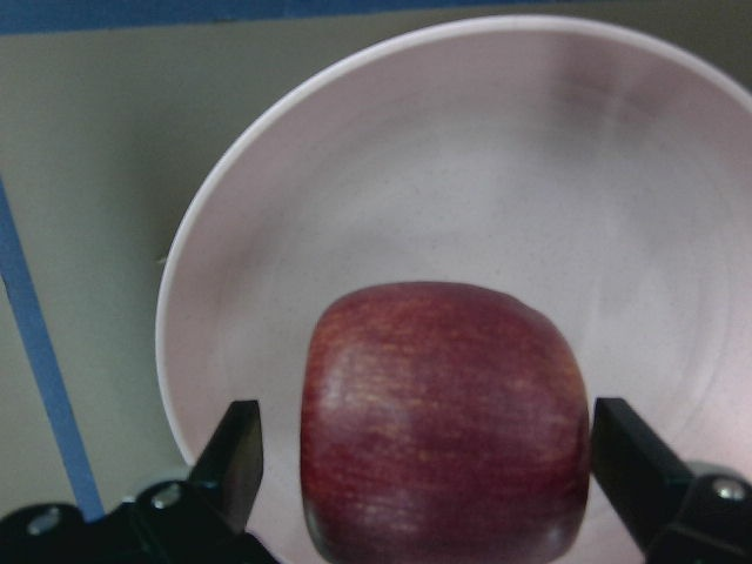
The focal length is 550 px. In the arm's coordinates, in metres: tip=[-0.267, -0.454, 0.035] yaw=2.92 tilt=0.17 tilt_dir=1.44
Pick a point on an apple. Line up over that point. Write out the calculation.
Apple: pixel (443, 422)
Where the gripper would land: (425, 413)
Offset right in the image: about 0.000 m
Offset up in the image: about 0.026 m
Image right, in the arm's axes = (cos(yaw), sin(yaw)) = (cos(2.92), sin(2.92)) = (-0.976, 0.220)
Image up, in the arm's axes = (-sin(yaw), cos(yaw)) = (-0.220, -0.976)
Move = offset right * image right + offset up * image up = 0.000 * (-0.976, 0.220) + 0.026 * (-0.220, -0.976) = (-0.006, -0.025) m
Goal = tip + move = (-0.267, -0.454) + (-0.006, -0.025) = (-0.273, -0.479) m
Distance to move = sqrt((-0.006)^2 + (-0.025)^2) = 0.026 m
Already lined up (within 0.02 m)? 0.026 >= 0.02, so no
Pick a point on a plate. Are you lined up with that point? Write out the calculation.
Plate: pixel (470, 153)
Where the gripper would land: (425, 413)
Offset right in the image: about 0.014 m
Offset up in the image: about 0.070 m
Image right, in the arm's axes = (cos(yaw), sin(yaw)) = (cos(2.92), sin(2.92)) = (-0.976, 0.220)
Image up, in the arm's axes = (-sin(yaw), cos(yaw)) = (-0.220, -0.976)
Move = offset right * image right + offset up * image up = 0.014 * (-0.976, 0.220) + 0.070 * (-0.220, -0.976) = (-0.029, -0.065) m
Goal = tip + move = (-0.267, -0.454) + (-0.029, -0.065) = (-0.296, -0.519) m
Distance to move = sqrt((-0.029)^2 + (-0.065)^2) = 0.071 m
Lined up (within 0.02 m)? 0.071 >= 0.02, so no
